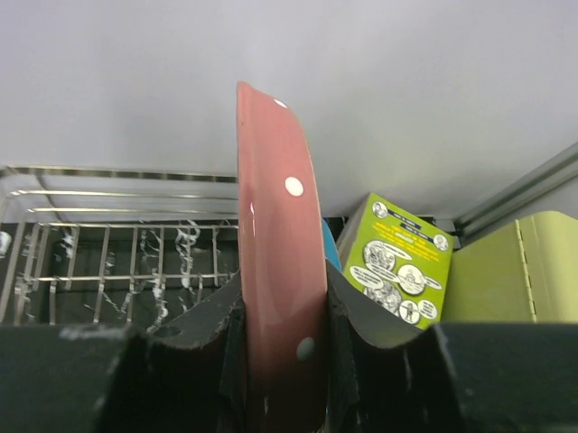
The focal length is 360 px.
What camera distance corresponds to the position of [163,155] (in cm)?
32.8

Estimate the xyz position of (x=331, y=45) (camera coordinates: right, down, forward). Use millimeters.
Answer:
(27, -119, 239)

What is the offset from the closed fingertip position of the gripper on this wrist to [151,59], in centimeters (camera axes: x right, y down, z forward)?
(-9.0, -12.5, 7.9)

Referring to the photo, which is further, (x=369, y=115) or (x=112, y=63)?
(x=369, y=115)

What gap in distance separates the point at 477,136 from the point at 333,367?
358 millimetres

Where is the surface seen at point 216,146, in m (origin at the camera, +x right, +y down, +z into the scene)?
(-0.071, -0.068, 0.328)

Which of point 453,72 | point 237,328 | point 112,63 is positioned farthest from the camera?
point 453,72

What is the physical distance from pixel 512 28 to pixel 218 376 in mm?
295

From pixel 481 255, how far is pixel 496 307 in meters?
0.064

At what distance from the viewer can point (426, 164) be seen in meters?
0.416

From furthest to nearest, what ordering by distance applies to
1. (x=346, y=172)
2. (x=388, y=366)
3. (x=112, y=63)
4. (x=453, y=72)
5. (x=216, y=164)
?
(x=346, y=172) > (x=216, y=164) > (x=453, y=72) > (x=112, y=63) > (x=388, y=366)

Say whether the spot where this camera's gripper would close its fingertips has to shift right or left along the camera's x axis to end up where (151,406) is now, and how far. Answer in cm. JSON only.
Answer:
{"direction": "left", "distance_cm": 1.8}

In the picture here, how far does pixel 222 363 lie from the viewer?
0.078 meters

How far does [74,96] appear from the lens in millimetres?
247

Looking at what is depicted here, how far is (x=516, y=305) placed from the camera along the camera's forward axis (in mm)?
338

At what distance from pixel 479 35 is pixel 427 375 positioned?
281 millimetres

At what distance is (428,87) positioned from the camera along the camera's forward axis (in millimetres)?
291

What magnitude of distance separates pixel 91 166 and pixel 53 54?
0.130 m

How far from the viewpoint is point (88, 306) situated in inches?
14.94

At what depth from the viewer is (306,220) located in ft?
0.368

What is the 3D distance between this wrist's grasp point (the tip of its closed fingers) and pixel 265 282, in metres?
0.049

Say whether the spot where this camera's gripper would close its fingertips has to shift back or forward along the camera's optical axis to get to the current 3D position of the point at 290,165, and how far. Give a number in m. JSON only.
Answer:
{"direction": "back", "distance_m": 0.031}

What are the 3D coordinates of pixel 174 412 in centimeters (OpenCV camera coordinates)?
(-1.9, 3.1, 5.6)

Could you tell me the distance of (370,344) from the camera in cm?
6.1

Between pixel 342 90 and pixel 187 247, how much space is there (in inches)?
10.56

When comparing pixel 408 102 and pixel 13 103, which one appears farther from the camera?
pixel 408 102

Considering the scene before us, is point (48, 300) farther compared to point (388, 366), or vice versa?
point (48, 300)
